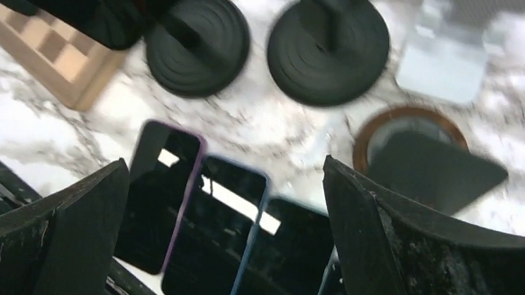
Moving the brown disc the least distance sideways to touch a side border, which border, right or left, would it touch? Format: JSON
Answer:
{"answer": "right"}
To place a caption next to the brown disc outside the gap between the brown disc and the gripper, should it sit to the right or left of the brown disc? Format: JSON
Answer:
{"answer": "right"}
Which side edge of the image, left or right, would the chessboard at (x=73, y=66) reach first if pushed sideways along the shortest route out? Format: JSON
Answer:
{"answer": "left"}
